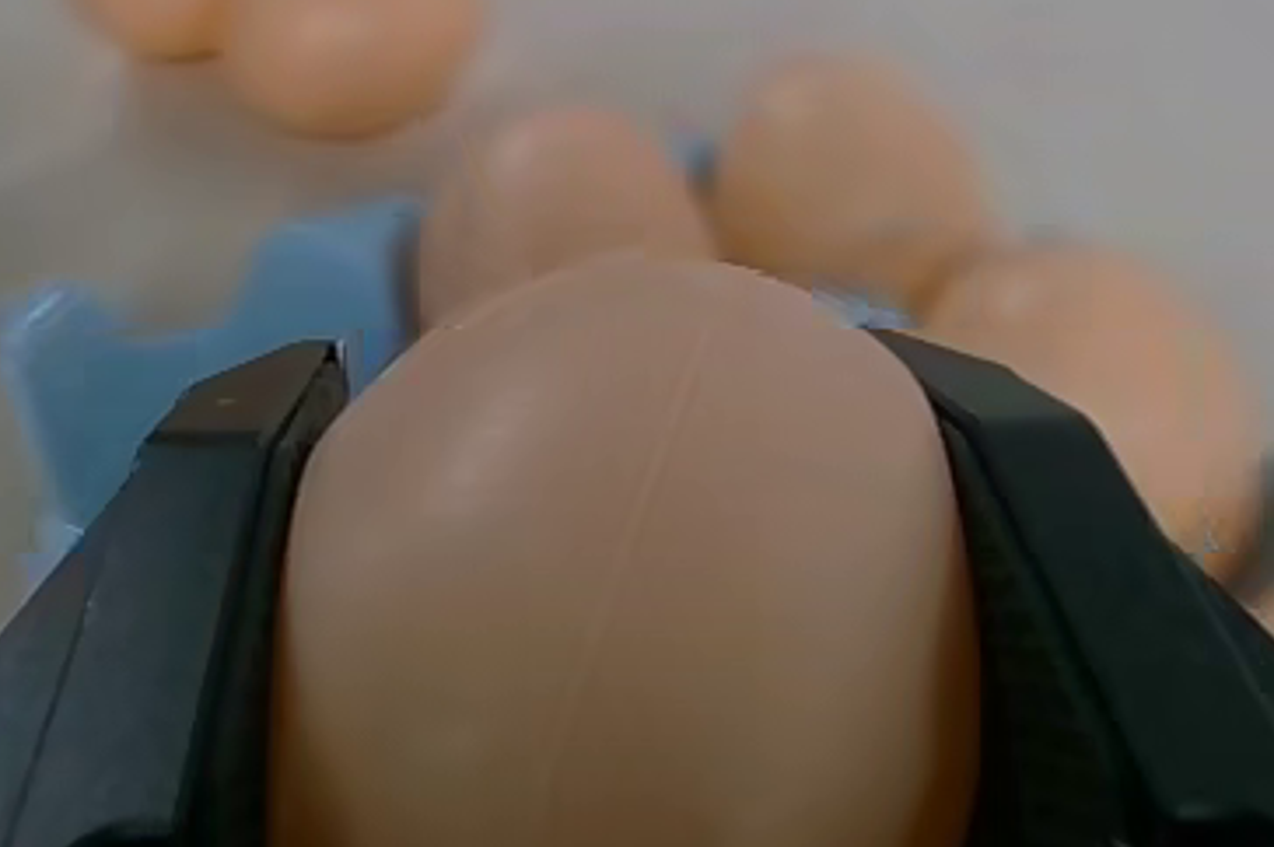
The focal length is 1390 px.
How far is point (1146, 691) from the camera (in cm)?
5.9
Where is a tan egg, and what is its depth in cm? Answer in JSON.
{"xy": [621, 771], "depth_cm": 6.1}
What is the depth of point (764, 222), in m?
0.205
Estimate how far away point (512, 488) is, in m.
0.066
